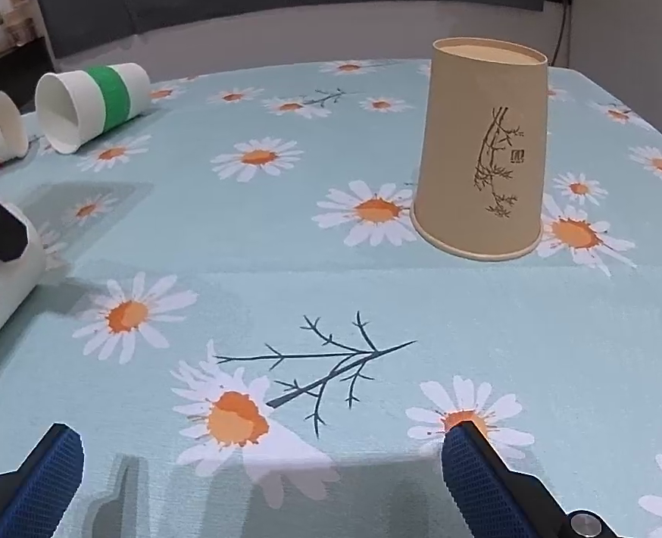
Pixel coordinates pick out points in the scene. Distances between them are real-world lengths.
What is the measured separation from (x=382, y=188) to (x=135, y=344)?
0.506 feet

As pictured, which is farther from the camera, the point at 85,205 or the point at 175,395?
the point at 85,205

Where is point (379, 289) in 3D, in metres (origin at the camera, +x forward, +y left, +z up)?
(0.192, -0.020, -0.008)

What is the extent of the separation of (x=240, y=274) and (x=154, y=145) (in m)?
0.187

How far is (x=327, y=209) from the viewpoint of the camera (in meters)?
0.241

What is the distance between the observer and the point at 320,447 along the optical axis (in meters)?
0.136

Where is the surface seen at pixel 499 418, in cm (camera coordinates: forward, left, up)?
(14.0, -5.7, -4.7)

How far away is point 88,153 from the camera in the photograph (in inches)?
13.50

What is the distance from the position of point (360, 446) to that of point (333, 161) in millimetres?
191

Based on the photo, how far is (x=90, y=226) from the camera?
24.6 cm

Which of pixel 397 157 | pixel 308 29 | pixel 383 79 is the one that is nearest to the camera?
pixel 397 157

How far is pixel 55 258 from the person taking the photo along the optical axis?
22.5 centimetres

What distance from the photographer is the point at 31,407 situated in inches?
5.78

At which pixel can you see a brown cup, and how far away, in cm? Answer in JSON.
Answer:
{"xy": [481, 147], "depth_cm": 17.9}

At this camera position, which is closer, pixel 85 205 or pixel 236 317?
pixel 236 317

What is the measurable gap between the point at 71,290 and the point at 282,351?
0.376 feet

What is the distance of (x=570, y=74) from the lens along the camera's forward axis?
0.458m

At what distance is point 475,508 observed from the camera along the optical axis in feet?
0.306
